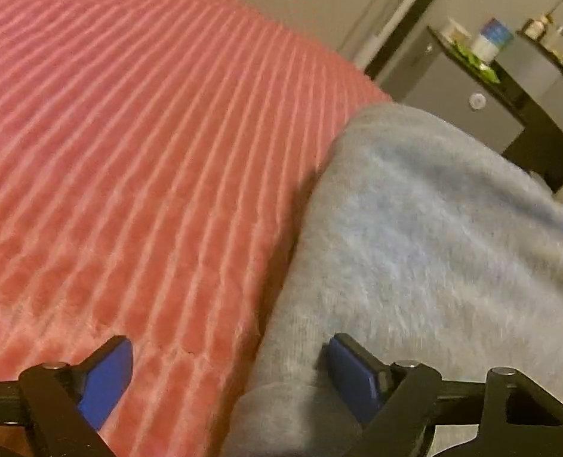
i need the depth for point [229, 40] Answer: About 37.6 centimetres.
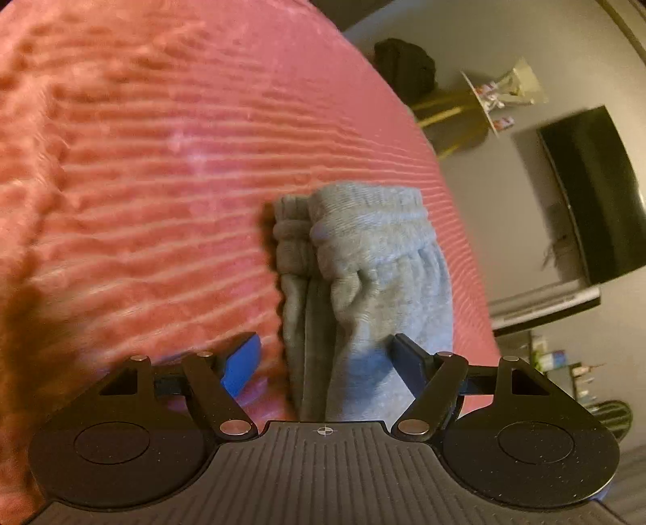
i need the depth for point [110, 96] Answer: About 10.2 centimetres.
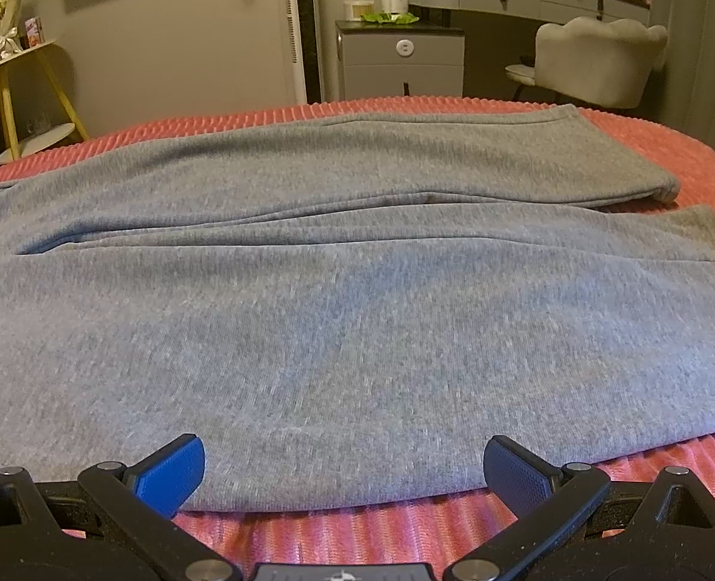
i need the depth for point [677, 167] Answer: About 47.0 centimetres.
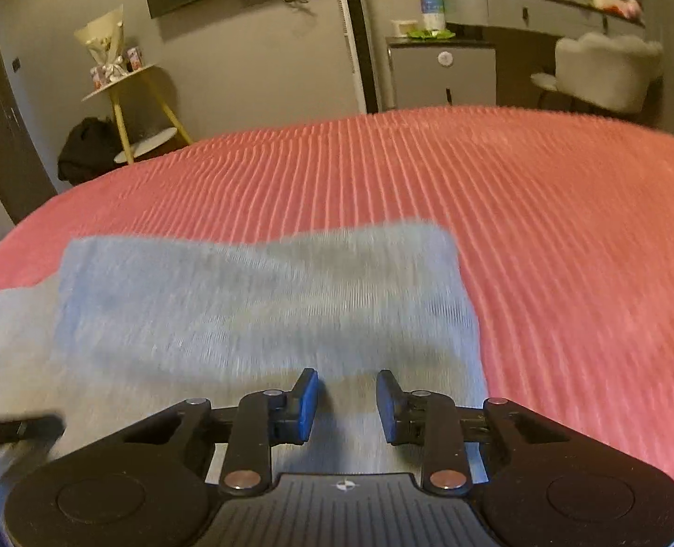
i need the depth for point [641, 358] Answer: About 14.8 centimetres.
